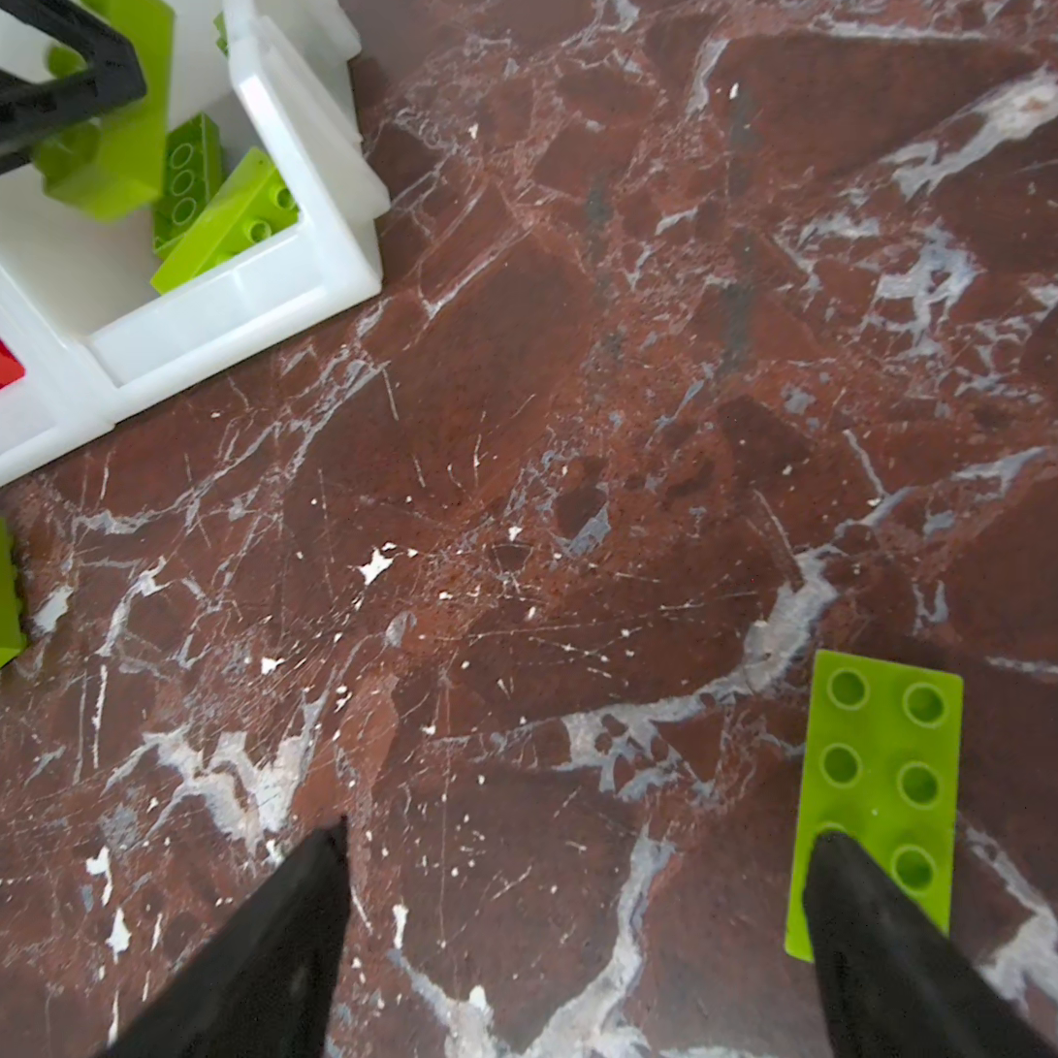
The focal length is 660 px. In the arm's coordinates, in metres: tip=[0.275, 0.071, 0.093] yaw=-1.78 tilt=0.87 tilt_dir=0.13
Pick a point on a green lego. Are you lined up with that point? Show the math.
Green lego: at (879, 786)
Where the gripper would land if it went straight down: (679, 802)
Offset right in the image ≈ 0.048 m
Offset up in the image ≈ 0.005 m
Image right, in the arm's axes = (cos(yaw), sin(yaw)) = (cos(-1.78), sin(-1.78)) = (-0.208, -0.978)
Image up, in the arm's axes = (-sin(yaw), cos(yaw)) = (0.978, -0.208)
Move = offset right * image right + offset up * image up = 0.048 * (-0.208, -0.978) + 0.005 * (0.978, -0.208) = (-0.005, -0.048) m
New position = tip + move = (0.275, 0.071) + (-0.005, -0.048) = (0.270, 0.023) m
Distance to move = sqrt((-0.005)^2 + (-0.048)^2) = 0.048 m
Lined up (within 0.02 m)? 0.048 >= 0.02, so no
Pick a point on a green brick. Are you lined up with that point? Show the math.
Green brick: at (103, 160)
Where the gripper would land if it went straight down: (679, 802)
Offset right in the image ≈ -0.157 m
Offset up in the image ≈ 0.177 m
Image right, in the arm's axes = (cos(yaw), sin(yaw)) = (cos(-1.78), sin(-1.78)) = (-0.208, -0.978)
Image up, in the arm's axes = (-sin(yaw), cos(yaw)) = (0.978, -0.208)
Move = offset right * image right + offset up * image up = -0.157 * (-0.208, -0.978) + 0.177 * (0.978, -0.208) = (0.206, 0.117) m
New position = tip + move = (0.275, 0.071) + (0.206, 0.117) = (0.481, 0.188) m
Distance to move = sqrt(0.206^2 + 0.117^2) = 0.237 m
Lined up (within 0.02 m)? 0.237 >= 0.02, so no
